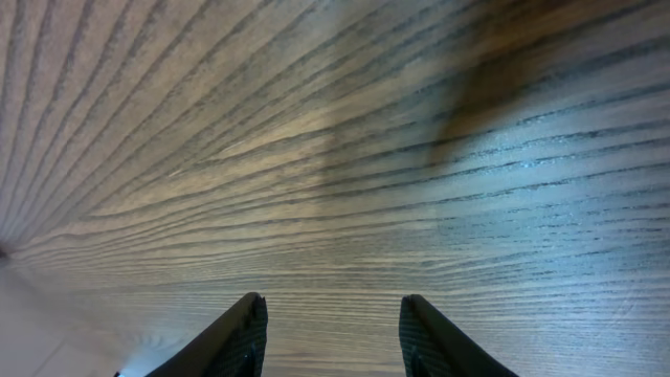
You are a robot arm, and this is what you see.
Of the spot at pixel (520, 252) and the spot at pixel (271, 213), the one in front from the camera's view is the spot at pixel (520, 252).
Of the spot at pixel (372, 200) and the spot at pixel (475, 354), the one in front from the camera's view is the spot at pixel (475, 354).
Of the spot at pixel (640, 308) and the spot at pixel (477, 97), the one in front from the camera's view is the spot at pixel (477, 97).
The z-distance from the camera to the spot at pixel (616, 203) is 8.9cm.
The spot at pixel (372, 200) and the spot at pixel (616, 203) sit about 6.8cm from each other.
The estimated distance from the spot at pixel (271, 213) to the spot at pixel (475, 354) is 10.1cm.
